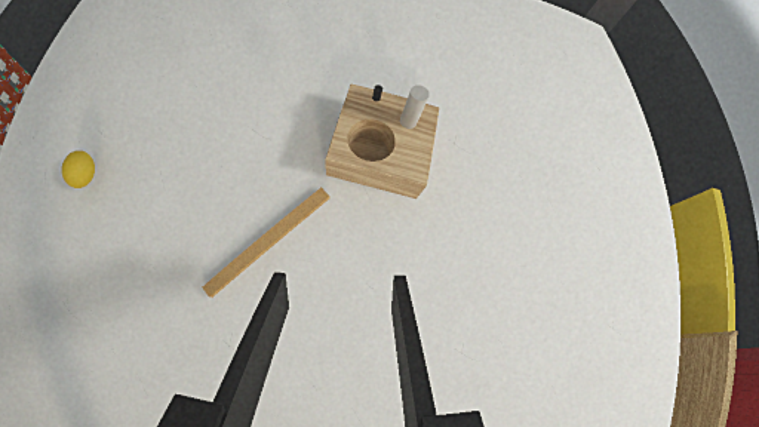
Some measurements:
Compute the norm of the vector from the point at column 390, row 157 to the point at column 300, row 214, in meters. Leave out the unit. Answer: 0.086
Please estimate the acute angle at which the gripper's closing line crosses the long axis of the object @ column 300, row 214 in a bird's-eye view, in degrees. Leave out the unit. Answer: 43
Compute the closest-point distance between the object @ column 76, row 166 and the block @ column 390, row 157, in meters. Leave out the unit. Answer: 0.243
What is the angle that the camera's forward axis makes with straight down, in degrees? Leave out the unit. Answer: 18
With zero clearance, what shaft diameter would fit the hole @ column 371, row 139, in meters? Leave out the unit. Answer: 0.039
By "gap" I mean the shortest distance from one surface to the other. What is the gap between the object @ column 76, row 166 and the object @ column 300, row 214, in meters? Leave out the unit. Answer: 0.173
